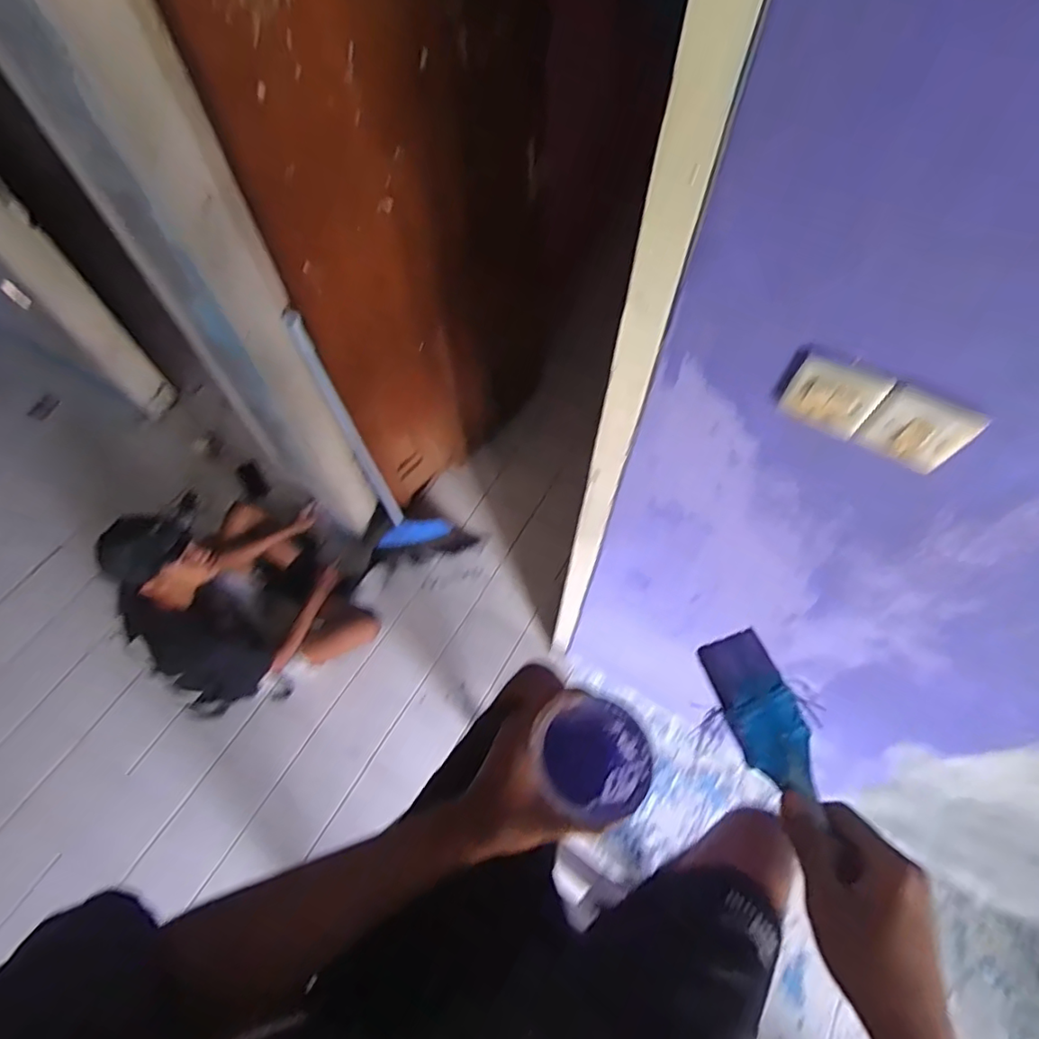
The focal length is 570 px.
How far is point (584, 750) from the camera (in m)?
0.41
